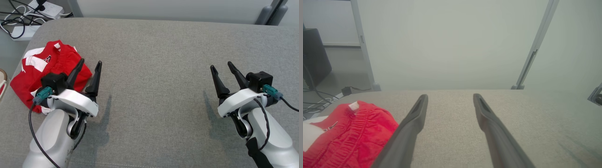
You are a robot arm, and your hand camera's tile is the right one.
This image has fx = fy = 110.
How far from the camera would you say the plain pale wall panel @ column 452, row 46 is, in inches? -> 24.6
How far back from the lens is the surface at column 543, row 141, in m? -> 0.260
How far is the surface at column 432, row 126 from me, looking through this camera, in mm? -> 270
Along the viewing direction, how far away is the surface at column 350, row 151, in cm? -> 13.2
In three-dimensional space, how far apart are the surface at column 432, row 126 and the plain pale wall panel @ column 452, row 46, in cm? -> 46.3
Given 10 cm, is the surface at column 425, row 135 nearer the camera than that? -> no
